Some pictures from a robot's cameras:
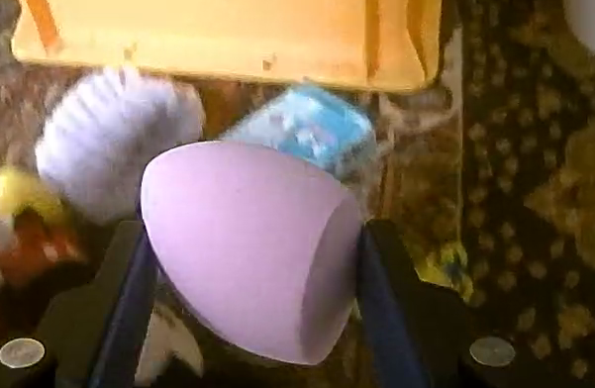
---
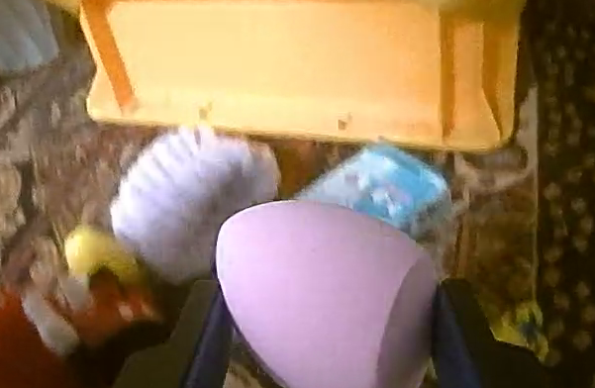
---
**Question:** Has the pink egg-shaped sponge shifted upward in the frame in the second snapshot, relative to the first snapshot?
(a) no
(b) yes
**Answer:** a

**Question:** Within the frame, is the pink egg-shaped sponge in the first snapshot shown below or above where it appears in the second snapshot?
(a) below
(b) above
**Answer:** b

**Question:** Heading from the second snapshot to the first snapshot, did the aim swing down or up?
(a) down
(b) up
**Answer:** a

